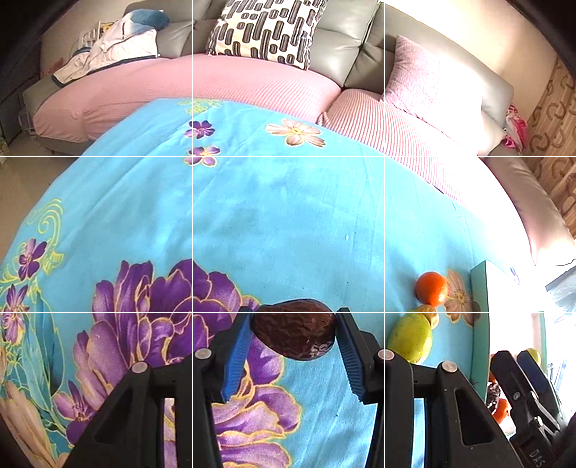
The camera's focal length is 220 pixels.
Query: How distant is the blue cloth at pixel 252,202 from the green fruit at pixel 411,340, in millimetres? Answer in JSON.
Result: {"result_mm": 182}
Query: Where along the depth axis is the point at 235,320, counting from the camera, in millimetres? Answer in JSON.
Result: {"result_mm": 99}
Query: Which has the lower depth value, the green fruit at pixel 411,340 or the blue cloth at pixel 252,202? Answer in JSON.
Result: {"result": "green fruit"}
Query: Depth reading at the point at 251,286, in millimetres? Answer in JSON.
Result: {"result_mm": 162}
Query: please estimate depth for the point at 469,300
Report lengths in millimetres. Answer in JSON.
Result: {"result_mm": 210}
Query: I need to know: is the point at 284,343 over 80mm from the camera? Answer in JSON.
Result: {"result": true}
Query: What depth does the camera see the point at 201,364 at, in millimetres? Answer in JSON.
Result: {"result_mm": 68}
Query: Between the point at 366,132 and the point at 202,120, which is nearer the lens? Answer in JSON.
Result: {"result": "point at 202,120"}
